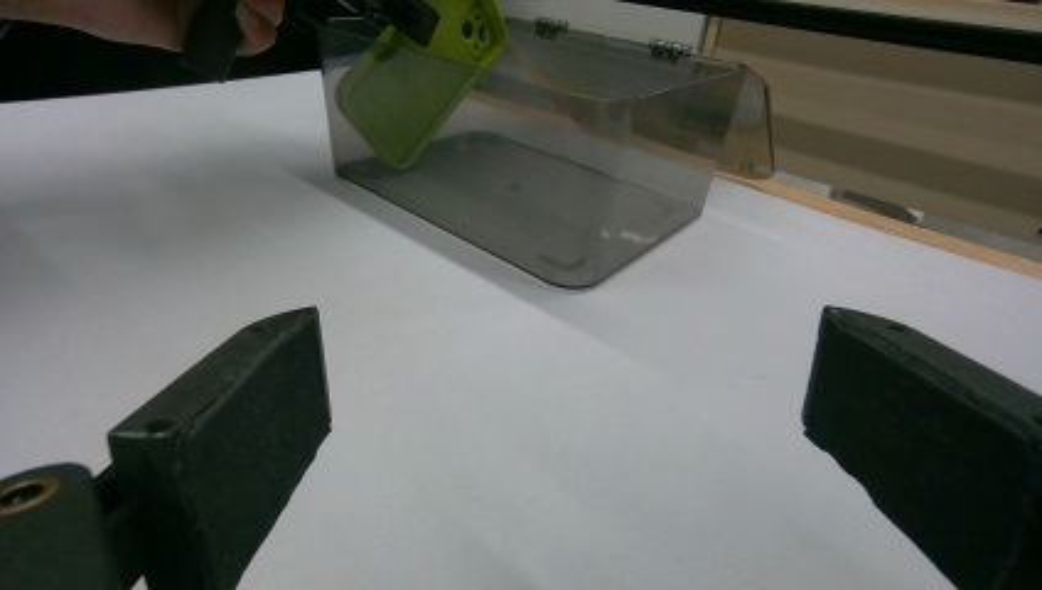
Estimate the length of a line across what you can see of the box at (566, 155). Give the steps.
Physical size ≈ 25.1 cm
Opposite edges: (328, 110), (707, 182)
Size in pixels = √((707 − 328)² + (182 − 110)²) = 386 px
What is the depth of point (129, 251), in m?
0.28
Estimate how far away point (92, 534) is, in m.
0.05
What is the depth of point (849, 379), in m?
0.09
